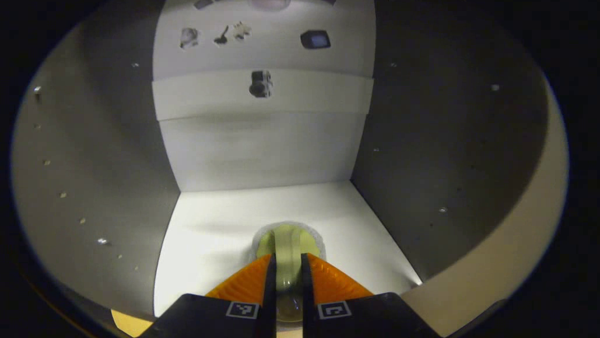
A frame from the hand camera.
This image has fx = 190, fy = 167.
depth from camera for the spot at pixel <185, 124>
267 mm.

depth from camera for the spot at pixel <269, 189>
404 mm.

depth from camera for the white cabinet floor seen at <207, 229>
279 mm.

depth from camera for the spot at pixel <217, 222>
298 mm.

